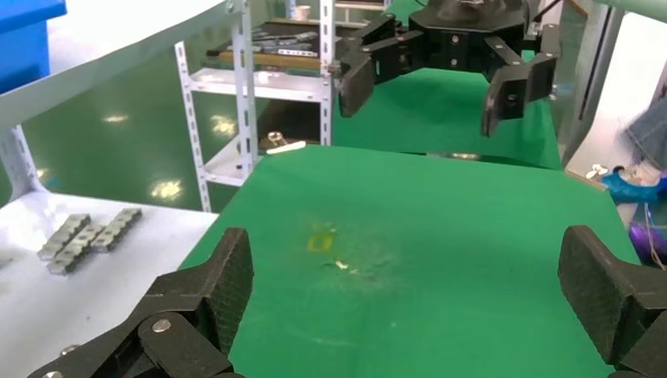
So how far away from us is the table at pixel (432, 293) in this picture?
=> 58.2 centimetres
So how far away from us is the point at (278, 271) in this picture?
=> 62.0 centimetres
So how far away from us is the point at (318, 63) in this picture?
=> 155.7 centimetres
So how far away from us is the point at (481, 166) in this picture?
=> 87.0 centimetres
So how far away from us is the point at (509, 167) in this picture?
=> 86.7 centimetres
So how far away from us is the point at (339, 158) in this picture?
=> 88.9 centimetres
